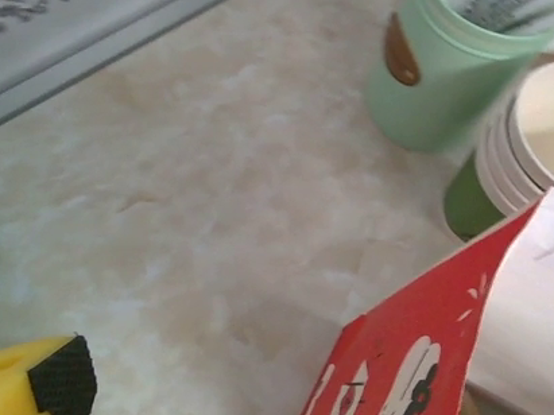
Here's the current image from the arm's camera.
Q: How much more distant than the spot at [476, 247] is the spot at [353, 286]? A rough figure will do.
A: My estimate is 20 cm.
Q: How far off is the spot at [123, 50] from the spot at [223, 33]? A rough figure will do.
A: ~9 cm
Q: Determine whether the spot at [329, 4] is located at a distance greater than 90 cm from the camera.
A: No.
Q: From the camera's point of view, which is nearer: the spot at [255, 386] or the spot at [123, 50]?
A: The spot at [255, 386] is nearer the lens.
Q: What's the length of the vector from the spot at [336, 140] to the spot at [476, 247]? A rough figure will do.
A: Somewhere around 26 cm.
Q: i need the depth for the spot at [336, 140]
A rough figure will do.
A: That's 44 cm.
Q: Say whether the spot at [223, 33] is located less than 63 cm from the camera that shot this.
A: Yes.
